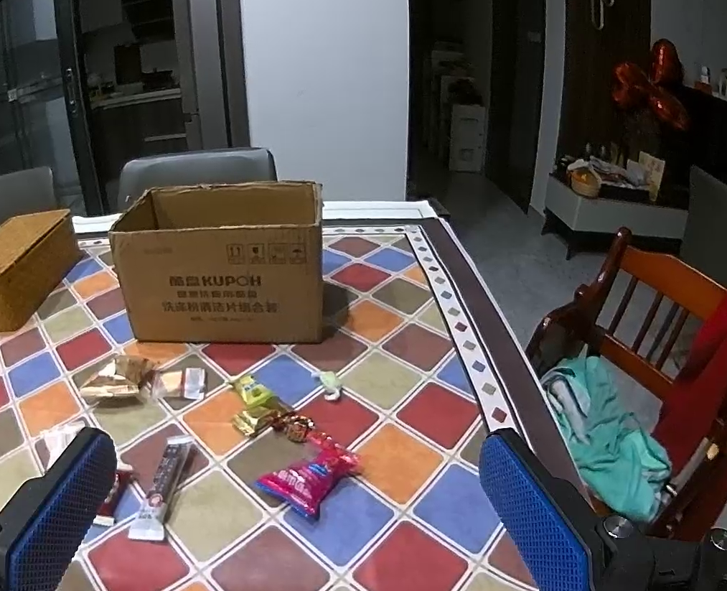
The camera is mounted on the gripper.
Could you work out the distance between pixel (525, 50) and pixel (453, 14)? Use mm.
1252 millimeters.

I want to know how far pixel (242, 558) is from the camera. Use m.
0.283 meters.

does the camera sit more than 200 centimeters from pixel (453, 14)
Yes.

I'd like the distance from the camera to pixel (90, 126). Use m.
1.526 meters.

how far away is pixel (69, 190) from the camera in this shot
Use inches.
65.0 inches.

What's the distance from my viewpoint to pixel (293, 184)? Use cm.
54.9 centimeters.

